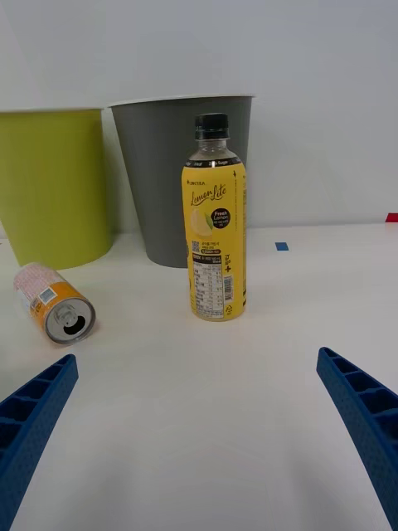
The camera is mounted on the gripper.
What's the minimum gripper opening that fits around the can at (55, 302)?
5.0 cm
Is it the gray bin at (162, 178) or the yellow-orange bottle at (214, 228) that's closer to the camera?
The yellow-orange bottle is nearer.
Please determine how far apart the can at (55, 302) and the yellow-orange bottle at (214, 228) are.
About 17.2 cm.
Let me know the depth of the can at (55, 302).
It's roughly 31.9 cm from the lens.
